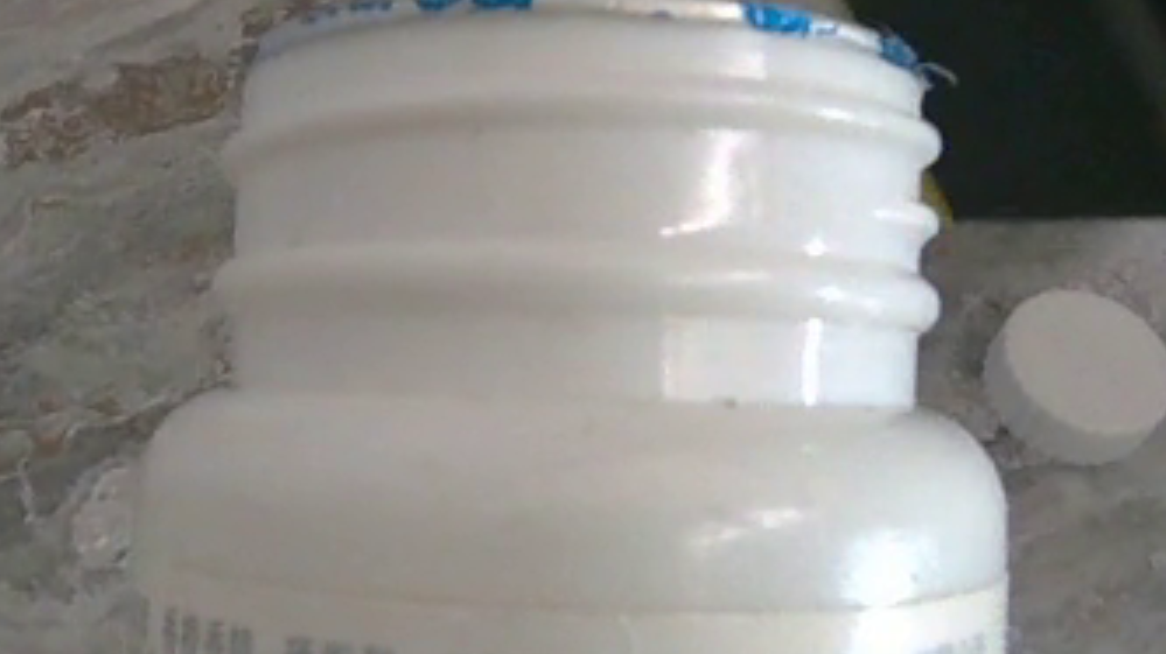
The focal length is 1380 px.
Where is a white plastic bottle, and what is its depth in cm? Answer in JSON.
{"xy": [568, 603], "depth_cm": 5.4}
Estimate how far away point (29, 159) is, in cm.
35.2
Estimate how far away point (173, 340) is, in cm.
32.4
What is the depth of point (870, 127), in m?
0.064
